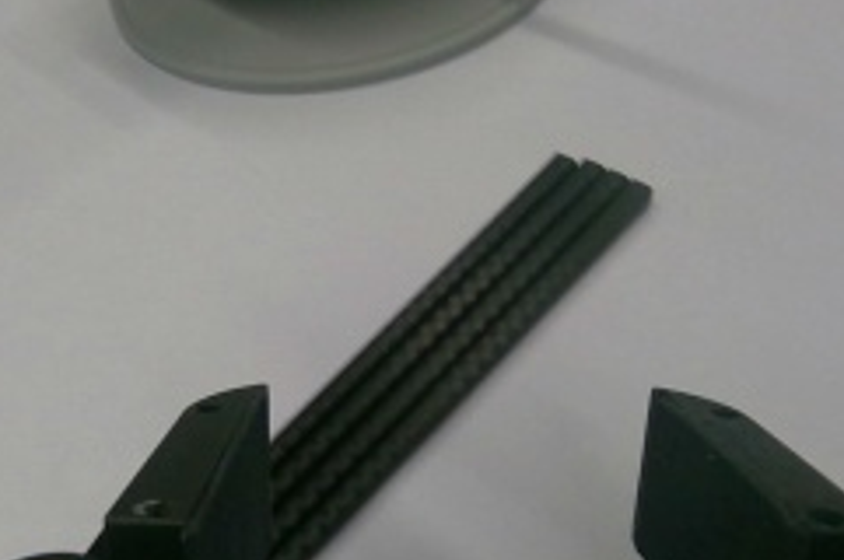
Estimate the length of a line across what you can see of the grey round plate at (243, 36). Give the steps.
True size ≈ 12.1 cm
Edge pixels: (124, 28), (499, 28)
Size in pixels = 499 − 124 = 375 px
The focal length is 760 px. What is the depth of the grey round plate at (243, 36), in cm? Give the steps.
Depth = focal length × true size / size in pixels = 760 × 12.1 / 375 = 24.5 cm
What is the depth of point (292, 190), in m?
0.20
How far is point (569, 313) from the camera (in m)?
0.17
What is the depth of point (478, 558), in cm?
14.2
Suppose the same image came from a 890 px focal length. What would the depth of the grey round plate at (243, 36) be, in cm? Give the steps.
Depth = focal length × true size / size in pixels = 890 × 12.1 / 375 = 28.7 cm
